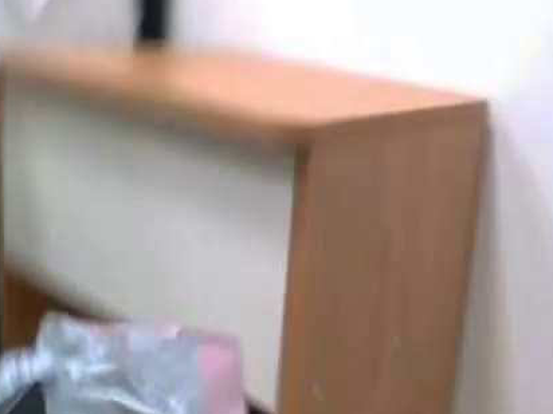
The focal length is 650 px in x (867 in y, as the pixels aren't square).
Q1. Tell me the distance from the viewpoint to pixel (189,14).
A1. 94 cm

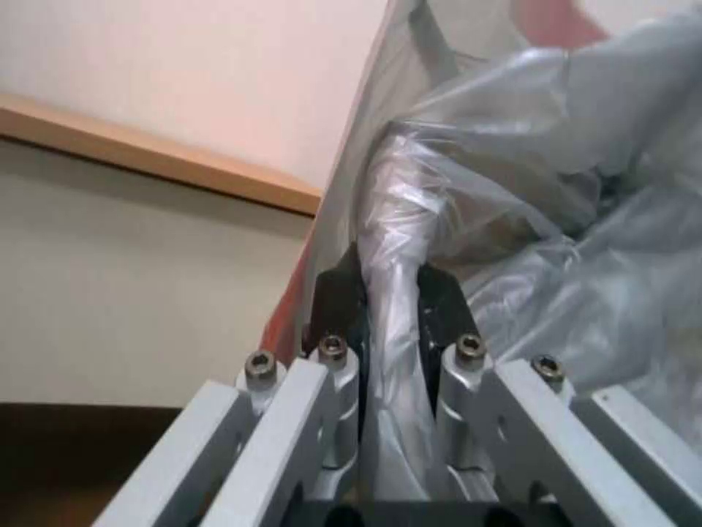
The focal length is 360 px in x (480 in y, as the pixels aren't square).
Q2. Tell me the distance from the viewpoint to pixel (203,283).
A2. 28 cm

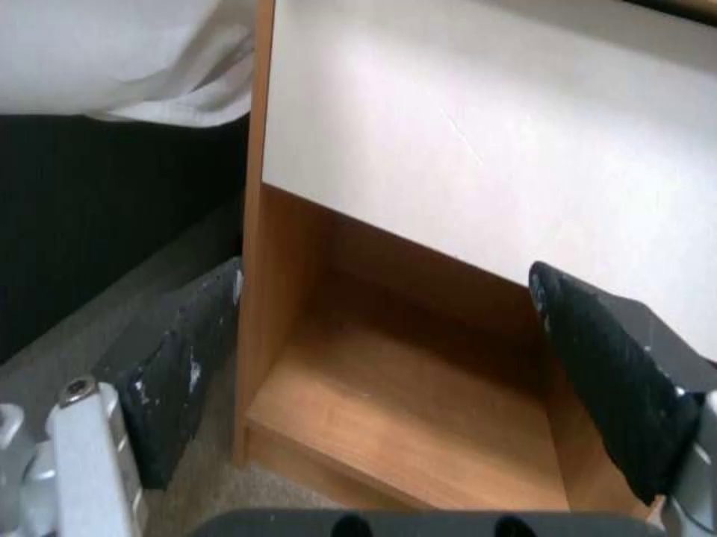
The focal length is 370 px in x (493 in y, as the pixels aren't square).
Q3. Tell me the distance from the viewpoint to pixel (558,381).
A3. 50 cm

